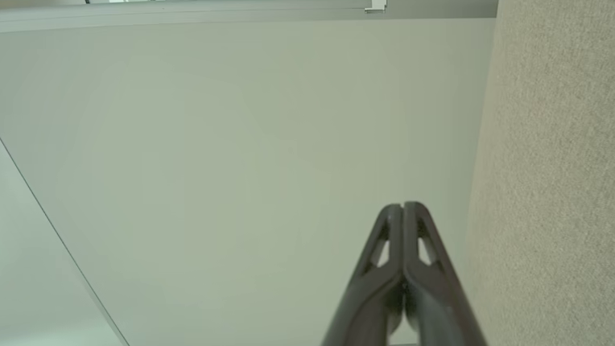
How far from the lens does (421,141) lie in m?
0.807

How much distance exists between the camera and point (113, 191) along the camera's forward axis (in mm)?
975

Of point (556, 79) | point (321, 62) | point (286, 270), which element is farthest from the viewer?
point (286, 270)

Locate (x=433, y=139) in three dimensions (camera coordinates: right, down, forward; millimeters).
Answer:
(261, -71, 801)

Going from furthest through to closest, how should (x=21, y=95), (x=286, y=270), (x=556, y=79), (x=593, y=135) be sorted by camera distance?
(x=286, y=270) > (x=21, y=95) > (x=556, y=79) > (x=593, y=135)

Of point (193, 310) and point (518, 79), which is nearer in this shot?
point (518, 79)

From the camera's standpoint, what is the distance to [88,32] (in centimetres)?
78.2

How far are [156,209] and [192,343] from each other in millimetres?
501

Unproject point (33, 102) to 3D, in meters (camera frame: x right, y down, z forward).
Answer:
(-0.523, -0.136, 0.874)

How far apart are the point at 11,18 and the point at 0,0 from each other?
32mm

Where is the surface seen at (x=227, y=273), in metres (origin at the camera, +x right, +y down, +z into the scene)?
(-0.202, 0.259, 1.080)

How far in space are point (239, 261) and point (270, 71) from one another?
51.3 centimetres

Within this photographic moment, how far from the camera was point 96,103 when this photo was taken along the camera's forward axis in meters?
0.858

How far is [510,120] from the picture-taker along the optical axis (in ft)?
1.043

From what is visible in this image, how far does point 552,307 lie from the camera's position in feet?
0.811

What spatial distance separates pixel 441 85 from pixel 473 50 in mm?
87

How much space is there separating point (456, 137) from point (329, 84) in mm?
283

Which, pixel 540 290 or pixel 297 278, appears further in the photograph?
pixel 297 278

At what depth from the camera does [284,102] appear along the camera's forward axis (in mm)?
804

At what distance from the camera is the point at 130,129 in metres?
0.881

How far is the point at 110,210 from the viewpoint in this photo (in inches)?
39.59

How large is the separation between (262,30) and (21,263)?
0.887 meters

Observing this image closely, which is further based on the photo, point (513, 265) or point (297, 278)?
point (297, 278)
